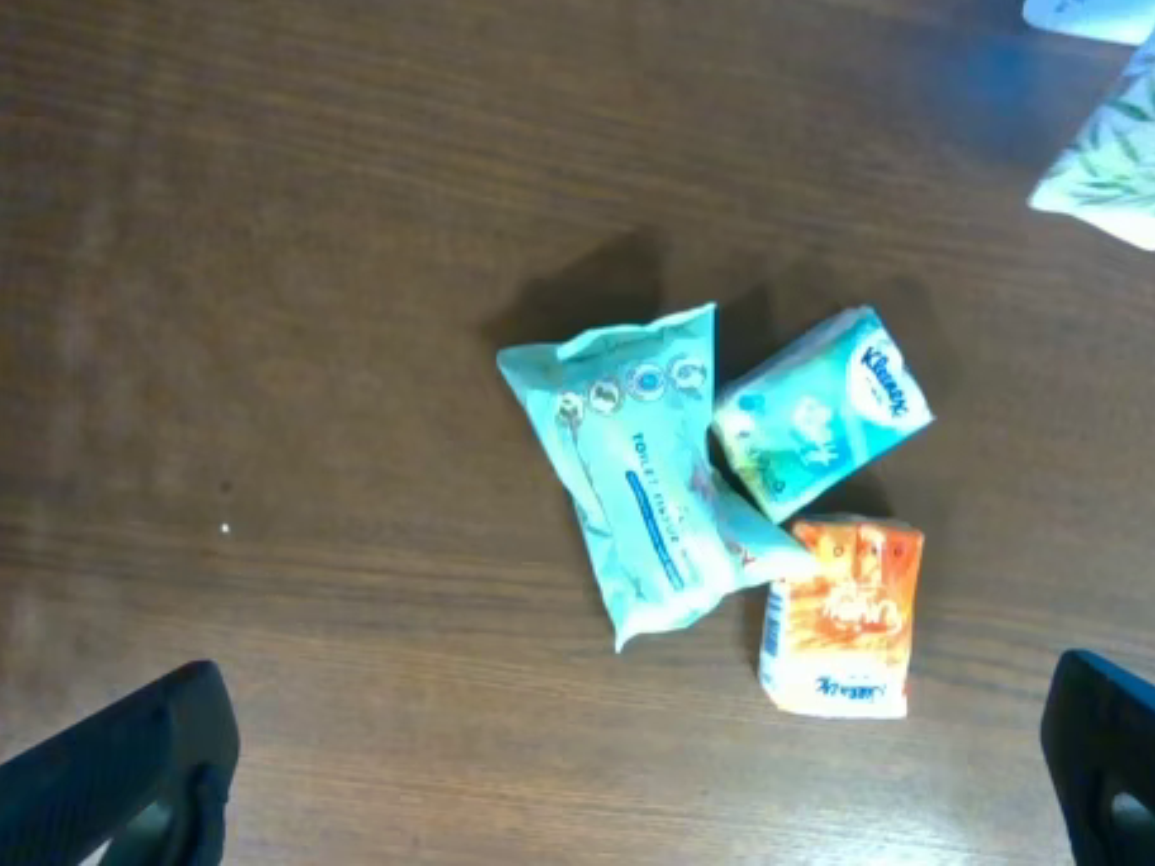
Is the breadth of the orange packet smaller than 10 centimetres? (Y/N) Y
